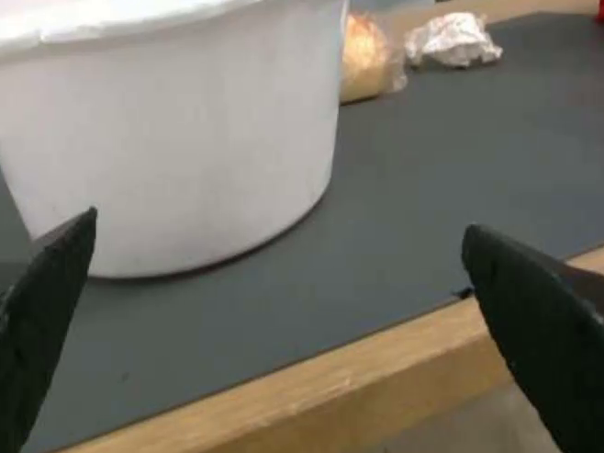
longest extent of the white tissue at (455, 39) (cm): 8.5
